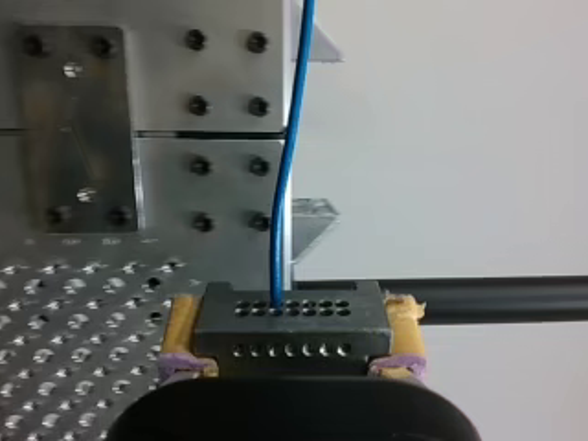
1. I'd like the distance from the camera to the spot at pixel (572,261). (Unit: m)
0.358 m
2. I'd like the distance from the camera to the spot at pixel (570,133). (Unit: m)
0.334 m
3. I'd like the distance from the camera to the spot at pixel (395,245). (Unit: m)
0.343 m
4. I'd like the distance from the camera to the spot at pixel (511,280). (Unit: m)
0.357 m
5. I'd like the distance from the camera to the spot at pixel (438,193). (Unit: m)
0.337 m
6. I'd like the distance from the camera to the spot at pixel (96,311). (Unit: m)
0.295 m
